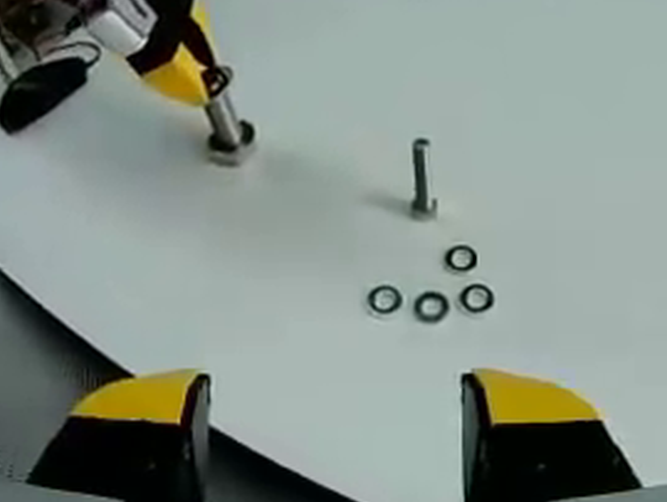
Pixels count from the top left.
Which is closer: the upright threaded stud at pixel (423, 174), the white round table at pixel (650, 28)?
Answer: The upright threaded stud
What is the depth value of pixel (631, 218)? Round it.
Answer: Approximately 11 inches
Estimate the camera's range to pixel (344, 58). Round it.
Answer: Approximately 17 inches
Tell me: pixel (505, 270) or pixel (554, 45), which is nearer the camera?
Answer: Pixel (505, 270)
What depth would a depth sensor at the camera report for pixel (574, 134)? Round it.
Answer: Approximately 13 inches
Pixel (581, 181) is how far from the camera? Round it.
Answer: Approximately 12 inches
